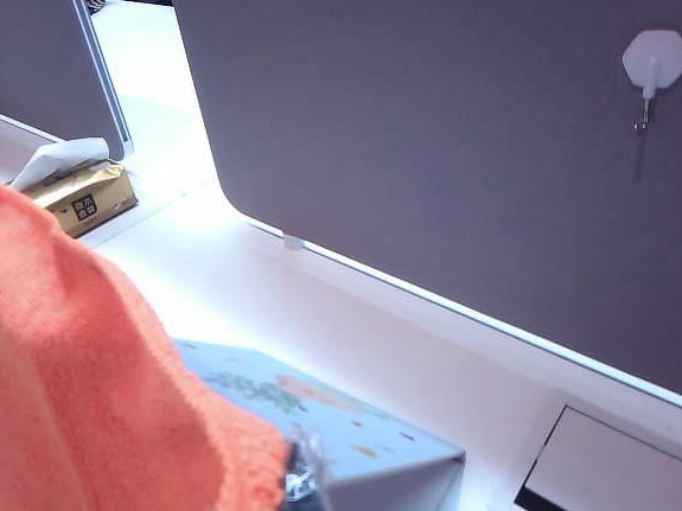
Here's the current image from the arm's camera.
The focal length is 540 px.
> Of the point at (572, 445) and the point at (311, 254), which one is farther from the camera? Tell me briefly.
Probably the point at (311, 254).
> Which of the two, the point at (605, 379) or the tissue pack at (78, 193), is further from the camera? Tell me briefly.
The tissue pack at (78, 193) is further.
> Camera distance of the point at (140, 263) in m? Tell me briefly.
About 0.608 m from the camera.
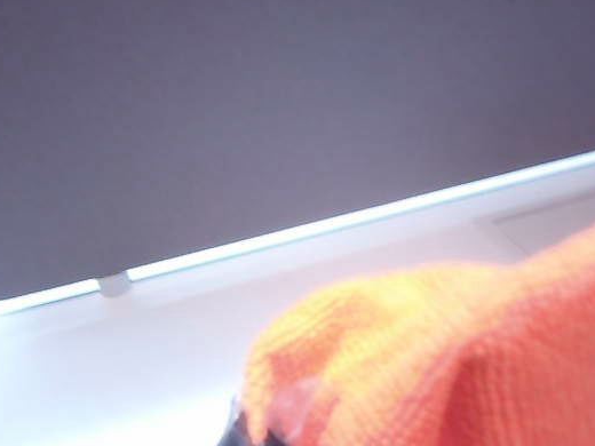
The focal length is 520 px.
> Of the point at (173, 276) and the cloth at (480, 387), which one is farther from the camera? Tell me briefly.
Probably the point at (173, 276).
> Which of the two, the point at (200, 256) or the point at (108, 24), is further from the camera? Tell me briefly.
The point at (200, 256) is further.
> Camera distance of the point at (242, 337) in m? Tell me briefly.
About 0.367 m from the camera.
